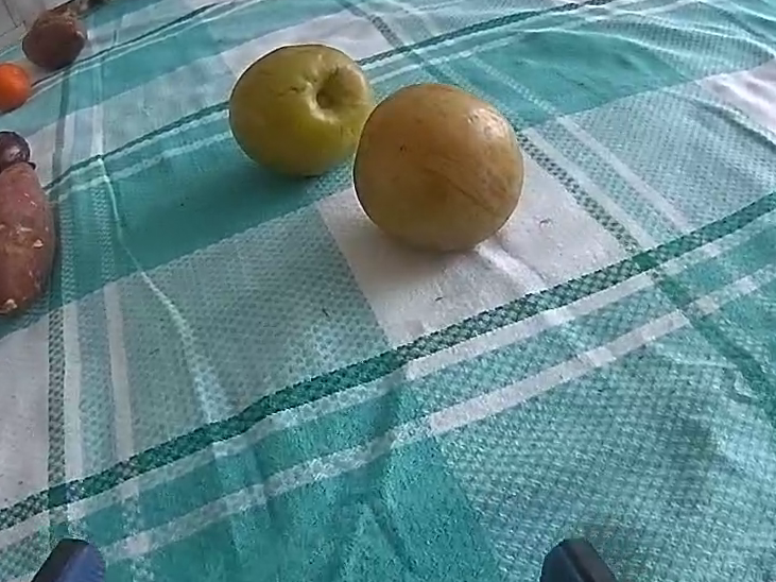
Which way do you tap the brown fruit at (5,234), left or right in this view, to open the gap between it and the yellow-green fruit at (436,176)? left
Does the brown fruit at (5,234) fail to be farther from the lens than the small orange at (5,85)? yes
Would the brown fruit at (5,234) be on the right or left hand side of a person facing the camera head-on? right
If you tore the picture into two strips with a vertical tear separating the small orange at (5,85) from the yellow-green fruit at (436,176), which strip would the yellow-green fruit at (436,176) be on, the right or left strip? right
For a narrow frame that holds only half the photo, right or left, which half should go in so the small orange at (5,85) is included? left
